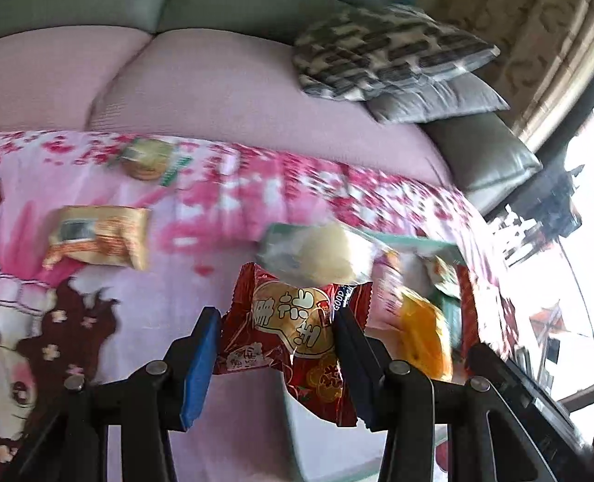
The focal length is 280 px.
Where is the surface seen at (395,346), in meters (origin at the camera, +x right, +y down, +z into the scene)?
(0.098, 0.102, 0.253)

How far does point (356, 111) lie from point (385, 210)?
0.243 meters

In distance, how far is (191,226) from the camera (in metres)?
0.253

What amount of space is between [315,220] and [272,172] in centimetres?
8.0

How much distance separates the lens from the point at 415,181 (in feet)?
1.594

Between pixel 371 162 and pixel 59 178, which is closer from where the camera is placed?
pixel 59 178

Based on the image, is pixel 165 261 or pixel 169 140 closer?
pixel 165 261

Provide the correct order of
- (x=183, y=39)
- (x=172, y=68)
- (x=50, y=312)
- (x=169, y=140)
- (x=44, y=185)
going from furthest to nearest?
(x=183, y=39) > (x=172, y=68) > (x=169, y=140) > (x=44, y=185) > (x=50, y=312)

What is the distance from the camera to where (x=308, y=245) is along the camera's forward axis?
0.229 metres

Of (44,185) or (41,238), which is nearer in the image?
(41,238)

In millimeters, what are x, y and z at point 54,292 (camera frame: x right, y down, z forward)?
(-194, 42, 164)

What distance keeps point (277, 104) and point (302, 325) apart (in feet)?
1.343

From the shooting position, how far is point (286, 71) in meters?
0.502

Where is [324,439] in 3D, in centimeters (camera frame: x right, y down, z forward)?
(2.5, 15.9, 18.6)

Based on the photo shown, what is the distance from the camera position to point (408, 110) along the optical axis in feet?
1.711

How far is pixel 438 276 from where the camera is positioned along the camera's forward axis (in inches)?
12.30

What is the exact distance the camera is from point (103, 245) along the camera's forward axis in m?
0.179

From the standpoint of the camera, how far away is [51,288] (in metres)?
0.163

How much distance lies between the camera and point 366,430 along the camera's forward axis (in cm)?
20.2

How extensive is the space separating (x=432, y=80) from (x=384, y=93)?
0.360ft

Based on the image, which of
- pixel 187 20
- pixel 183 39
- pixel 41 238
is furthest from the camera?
pixel 187 20

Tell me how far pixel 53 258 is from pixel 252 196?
8.30 inches

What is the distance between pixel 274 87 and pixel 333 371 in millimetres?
474
